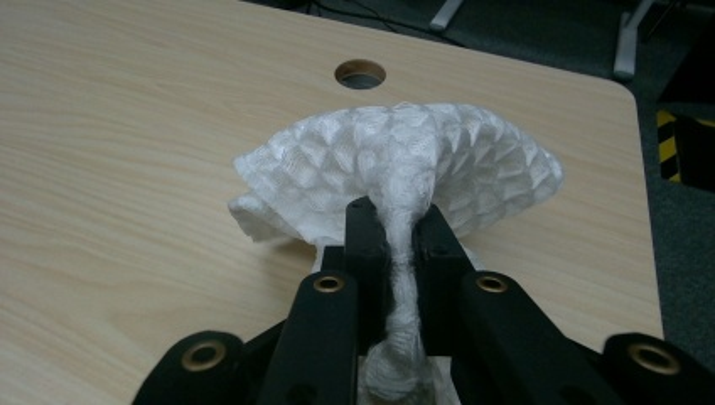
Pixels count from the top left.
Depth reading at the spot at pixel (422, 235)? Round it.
about 9 cm
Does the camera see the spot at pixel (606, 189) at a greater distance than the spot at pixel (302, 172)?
yes
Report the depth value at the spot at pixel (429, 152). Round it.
about 11 cm
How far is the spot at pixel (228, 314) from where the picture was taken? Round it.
about 21 cm
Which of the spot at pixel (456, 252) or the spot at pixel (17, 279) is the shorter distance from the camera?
the spot at pixel (456, 252)
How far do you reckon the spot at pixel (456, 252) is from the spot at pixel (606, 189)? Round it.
about 26 cm
